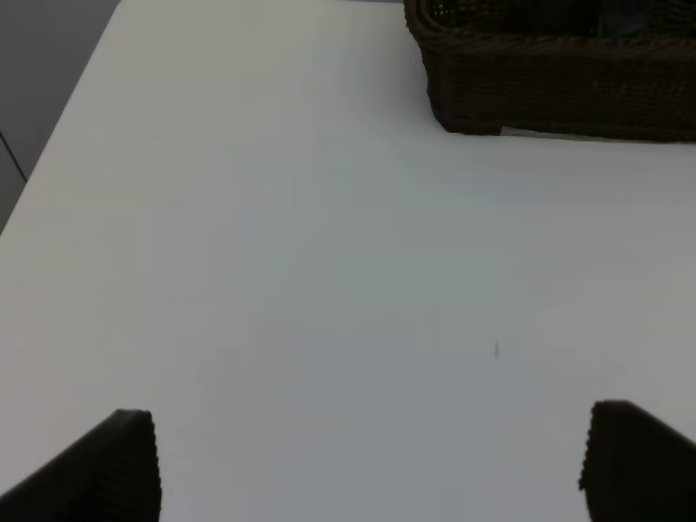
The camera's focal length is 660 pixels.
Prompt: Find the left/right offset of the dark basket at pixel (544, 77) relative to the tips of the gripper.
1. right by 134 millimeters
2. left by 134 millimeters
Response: 1

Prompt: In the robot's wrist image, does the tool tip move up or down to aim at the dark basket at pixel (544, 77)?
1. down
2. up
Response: 2

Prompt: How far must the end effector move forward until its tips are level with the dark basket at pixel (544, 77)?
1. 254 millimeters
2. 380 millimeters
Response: 2

